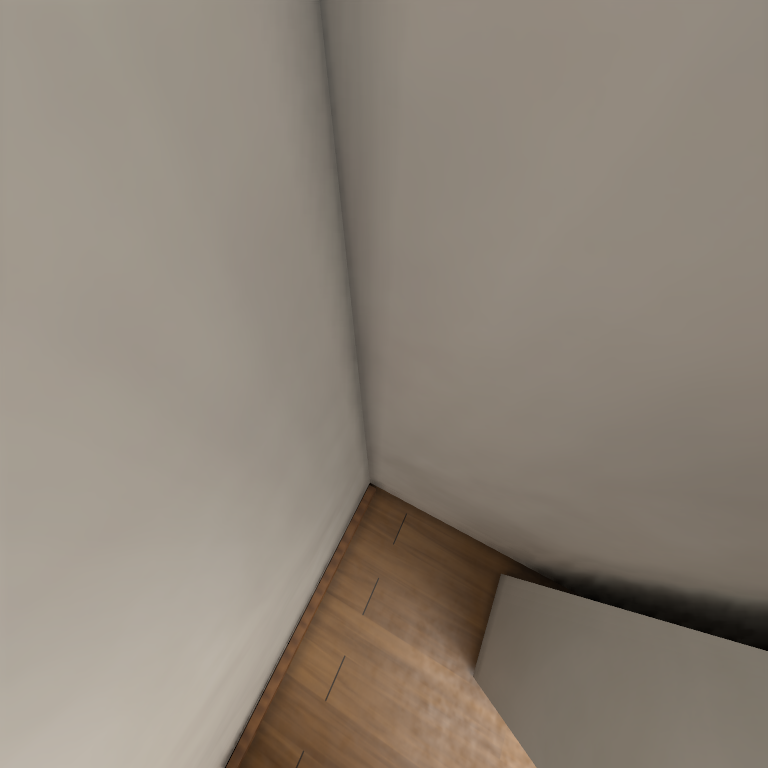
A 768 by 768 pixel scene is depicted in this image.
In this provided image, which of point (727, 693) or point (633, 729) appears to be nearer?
point (727, 693)

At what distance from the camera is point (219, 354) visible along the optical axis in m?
0.172

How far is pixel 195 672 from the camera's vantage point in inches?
13.83

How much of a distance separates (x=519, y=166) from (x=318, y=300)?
161 millimetres

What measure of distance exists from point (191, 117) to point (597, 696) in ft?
3.148

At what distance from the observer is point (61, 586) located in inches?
5.58

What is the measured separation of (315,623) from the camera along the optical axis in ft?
3.610

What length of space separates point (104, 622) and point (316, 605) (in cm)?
109.3

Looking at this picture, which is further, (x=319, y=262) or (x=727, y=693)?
(x=727, y=693)

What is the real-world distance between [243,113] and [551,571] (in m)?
1.340

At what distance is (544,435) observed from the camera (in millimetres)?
345

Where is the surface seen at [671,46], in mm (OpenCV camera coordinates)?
(100, -117, 104)

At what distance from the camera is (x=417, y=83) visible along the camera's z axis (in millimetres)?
143

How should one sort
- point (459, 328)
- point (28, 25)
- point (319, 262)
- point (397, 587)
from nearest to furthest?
point (28, 25)
point (319, 262)
point (459, 328)
point (397, 587)

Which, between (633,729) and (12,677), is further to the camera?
(633,729)

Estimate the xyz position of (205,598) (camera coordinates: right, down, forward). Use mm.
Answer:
(-173, 208, 291)

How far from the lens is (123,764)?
0.281 metres

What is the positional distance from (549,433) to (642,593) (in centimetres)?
71.7

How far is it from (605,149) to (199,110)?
6.57 inches

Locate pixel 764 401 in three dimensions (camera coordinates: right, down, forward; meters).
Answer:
(0.243, 0.011, 0.191)

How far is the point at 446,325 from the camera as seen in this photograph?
271mm

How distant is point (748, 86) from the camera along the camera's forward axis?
103 mm

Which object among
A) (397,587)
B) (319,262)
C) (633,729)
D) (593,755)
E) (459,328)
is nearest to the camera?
(319,262)
